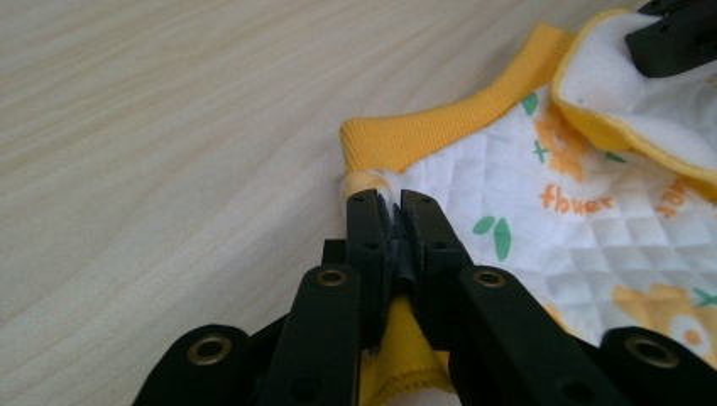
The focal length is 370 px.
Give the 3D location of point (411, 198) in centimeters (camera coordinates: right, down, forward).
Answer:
(1.4, -0.1, 9.7)

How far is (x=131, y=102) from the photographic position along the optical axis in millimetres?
144

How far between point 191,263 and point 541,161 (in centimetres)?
13.1

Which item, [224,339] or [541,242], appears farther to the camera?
[541,242]

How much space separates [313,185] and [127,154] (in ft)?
0.229

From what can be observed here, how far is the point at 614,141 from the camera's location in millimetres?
118

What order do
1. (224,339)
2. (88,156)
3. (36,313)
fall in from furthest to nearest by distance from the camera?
(88,156) > (36,313) > (224,339)

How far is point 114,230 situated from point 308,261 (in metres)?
0.067

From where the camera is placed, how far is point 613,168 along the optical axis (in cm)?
14.0

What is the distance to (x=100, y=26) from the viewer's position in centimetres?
15.6

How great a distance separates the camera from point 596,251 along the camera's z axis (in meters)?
0.130

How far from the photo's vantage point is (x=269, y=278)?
126 millimetres

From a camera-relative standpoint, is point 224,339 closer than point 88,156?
Yes

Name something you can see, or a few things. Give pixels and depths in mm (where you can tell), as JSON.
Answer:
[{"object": "orange ribbed band", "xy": [448, 124]}, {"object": "fabric", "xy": [389, 190], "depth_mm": 107}]

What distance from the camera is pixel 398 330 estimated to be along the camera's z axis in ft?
0.255

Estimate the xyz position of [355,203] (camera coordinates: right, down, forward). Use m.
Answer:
(-0.001, 0.000, 0.094)

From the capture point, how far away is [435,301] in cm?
7.7

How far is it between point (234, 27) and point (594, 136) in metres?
0.153
